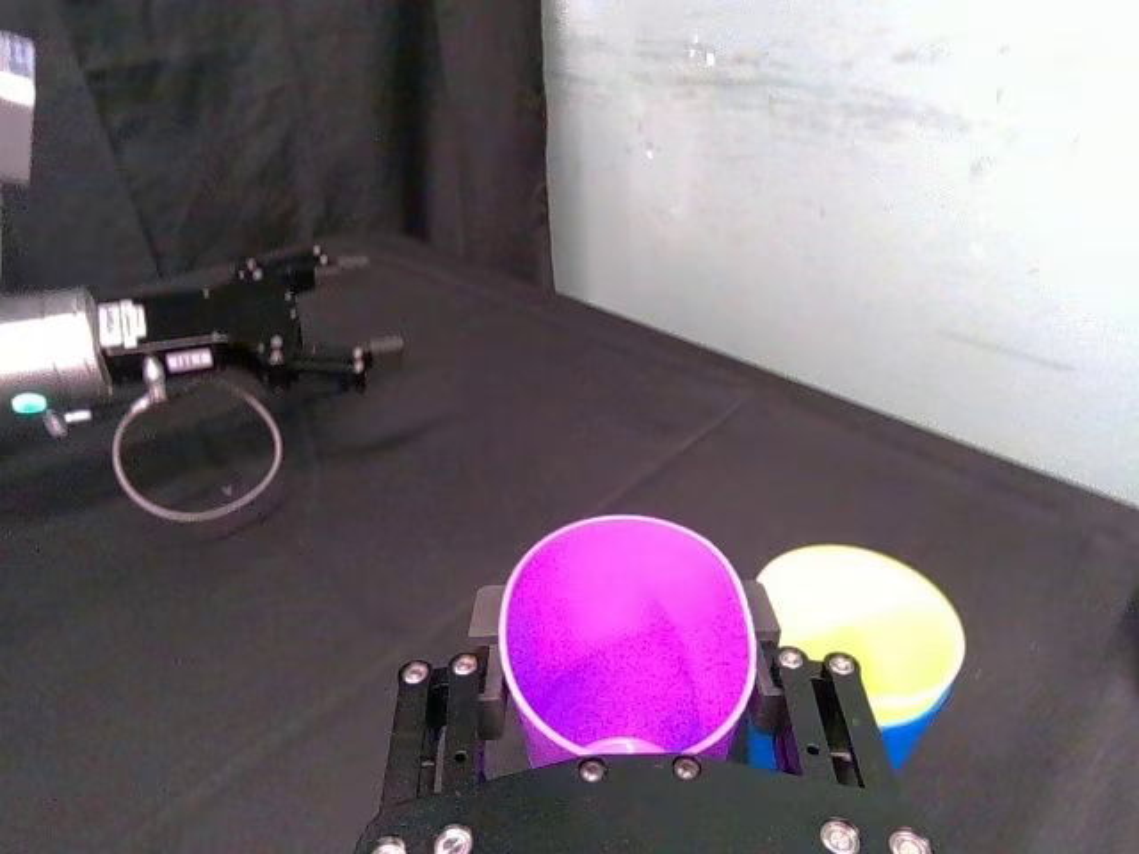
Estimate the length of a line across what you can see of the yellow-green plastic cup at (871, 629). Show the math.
True size ≈ 6.5 cm
Edges: (796, 548), (942, 706)
Apparent size = √((942 - 796)² + (706 - 548)²) = 215 px
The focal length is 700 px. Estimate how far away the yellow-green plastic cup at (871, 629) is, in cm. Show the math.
Depth = focal length · true size / apparent size = 700 · 6.5 / 215 = 21.2 cm
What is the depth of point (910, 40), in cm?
61.1
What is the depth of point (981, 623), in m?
0.33
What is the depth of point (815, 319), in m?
0.79
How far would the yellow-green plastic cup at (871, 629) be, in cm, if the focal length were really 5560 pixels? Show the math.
Depth = focal length · true size / apparent size = 5560 · 6.5 / 215 = 168.1 cm
